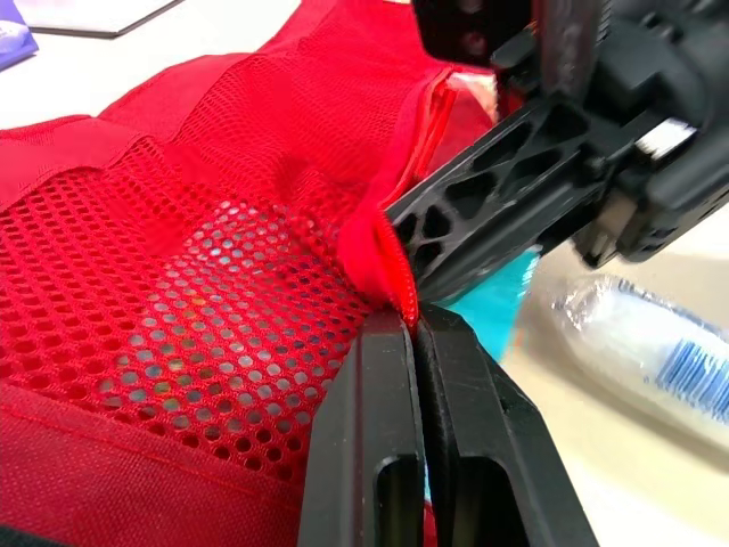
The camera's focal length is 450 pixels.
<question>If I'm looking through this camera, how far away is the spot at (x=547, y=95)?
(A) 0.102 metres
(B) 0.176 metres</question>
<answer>(A)</answer>
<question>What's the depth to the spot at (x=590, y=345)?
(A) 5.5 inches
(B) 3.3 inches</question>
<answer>(A)</answer>
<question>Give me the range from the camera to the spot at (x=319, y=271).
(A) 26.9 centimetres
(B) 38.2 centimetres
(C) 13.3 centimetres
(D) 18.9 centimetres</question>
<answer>(C)</answer>
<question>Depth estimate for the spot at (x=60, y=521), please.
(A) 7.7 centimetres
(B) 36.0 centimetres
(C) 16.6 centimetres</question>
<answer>(A)</answer>
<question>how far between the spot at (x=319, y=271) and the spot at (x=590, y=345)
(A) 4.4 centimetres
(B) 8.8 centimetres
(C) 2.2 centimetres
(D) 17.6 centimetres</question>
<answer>(B)</answer>
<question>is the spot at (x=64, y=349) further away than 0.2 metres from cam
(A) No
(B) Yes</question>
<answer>(A)</answer>
